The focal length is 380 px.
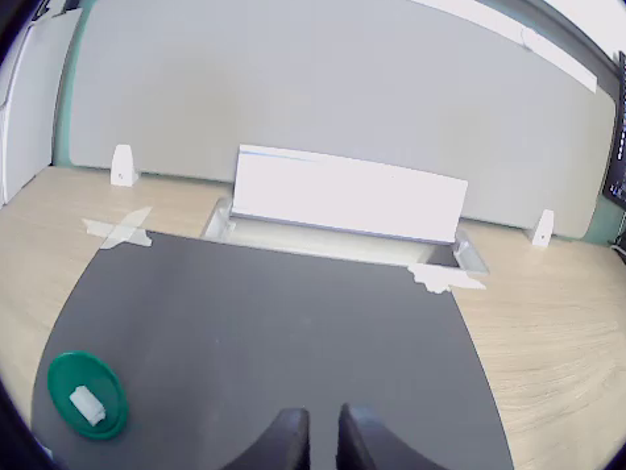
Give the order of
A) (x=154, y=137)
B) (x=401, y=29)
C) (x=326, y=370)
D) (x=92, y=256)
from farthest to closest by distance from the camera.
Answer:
(x=154, y=137), (x=401, y=29), (x=92, y=256), (x=326, y=370)

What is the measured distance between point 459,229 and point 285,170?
267mm

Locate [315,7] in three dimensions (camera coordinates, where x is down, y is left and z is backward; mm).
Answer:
(-278, 2, -373)

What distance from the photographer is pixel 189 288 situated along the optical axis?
322 millimetres

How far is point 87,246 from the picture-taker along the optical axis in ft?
1.103

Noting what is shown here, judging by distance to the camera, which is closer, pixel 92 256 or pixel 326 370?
pixel 326 370

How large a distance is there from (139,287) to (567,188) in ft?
2.083

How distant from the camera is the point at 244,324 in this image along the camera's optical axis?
0.977 feet

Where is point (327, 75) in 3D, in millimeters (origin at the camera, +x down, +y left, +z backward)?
(-194, -15, -422)

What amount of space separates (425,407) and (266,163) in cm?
34.6

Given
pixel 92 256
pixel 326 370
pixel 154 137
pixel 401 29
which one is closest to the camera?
pixel 326 370

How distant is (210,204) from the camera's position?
1.540ft

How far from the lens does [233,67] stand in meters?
0.415

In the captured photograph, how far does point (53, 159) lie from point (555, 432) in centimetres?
87.6

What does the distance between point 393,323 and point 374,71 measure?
0.970 ft

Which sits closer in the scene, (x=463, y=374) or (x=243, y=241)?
(x=463, y=374)

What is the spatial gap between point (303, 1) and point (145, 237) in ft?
1.110

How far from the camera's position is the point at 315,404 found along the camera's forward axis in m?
0.236

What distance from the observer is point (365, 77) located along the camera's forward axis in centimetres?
42.1

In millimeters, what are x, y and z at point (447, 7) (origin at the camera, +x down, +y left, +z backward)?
(-296, -169, -361)

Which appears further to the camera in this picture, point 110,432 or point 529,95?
point 529,95

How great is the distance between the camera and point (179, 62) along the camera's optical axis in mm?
407

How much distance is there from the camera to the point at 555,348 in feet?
0.983
